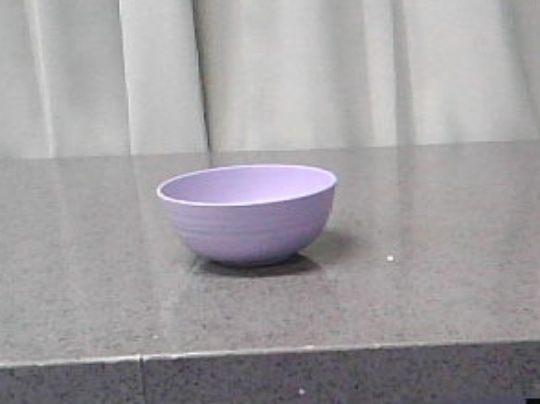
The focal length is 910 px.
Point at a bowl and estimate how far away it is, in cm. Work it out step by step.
Location: (245, 217)
Edges: (168, 214), (327, 214)
Span in the image = 327 - 168 = 159 px
True span: about 11.2 cm
Distance = focal length * true span / span in the image = 910 * 11.2 / 159 = 64.1 cm
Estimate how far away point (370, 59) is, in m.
1.114
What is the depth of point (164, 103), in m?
1.102
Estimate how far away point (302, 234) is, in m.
0.649
